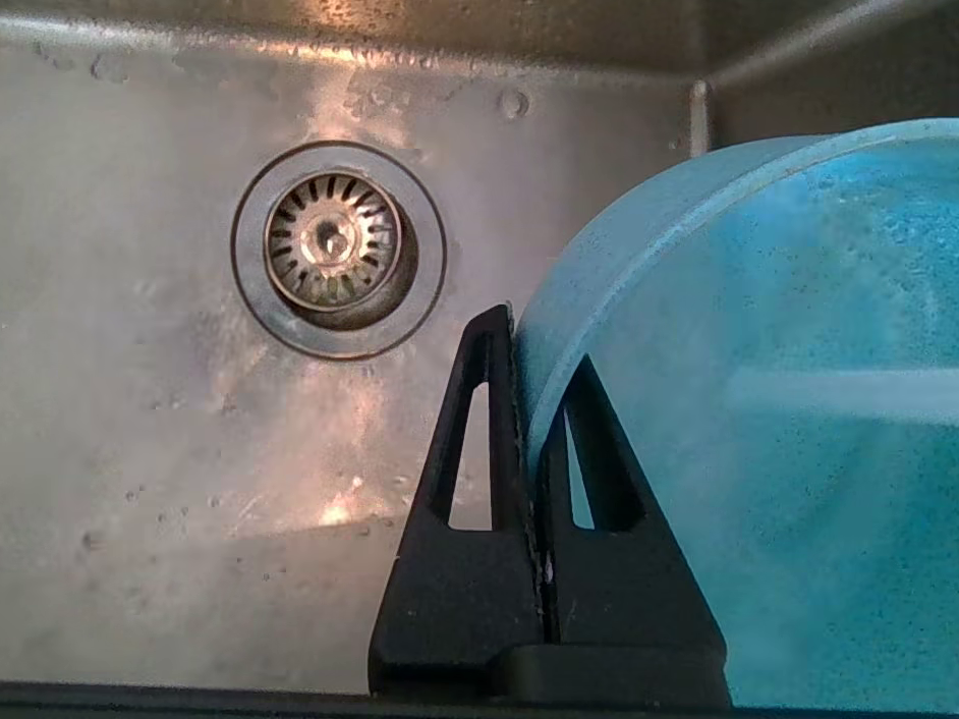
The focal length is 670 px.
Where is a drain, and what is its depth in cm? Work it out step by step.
Position in the image: (338, 236)
Edges: (338, 143), (338, 357)
Span in pixels = 357 − 143 = 214 px
Real span ≈ 11.3 cm
Distance from the camera = focal length × real span / span in pixels = 670 × 11.3 / 214 = 35.4 cm
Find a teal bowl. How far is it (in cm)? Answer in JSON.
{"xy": [822, 299], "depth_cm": 14.9}
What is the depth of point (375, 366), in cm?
36.8
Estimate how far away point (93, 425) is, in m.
0.317
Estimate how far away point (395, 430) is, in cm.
37.9
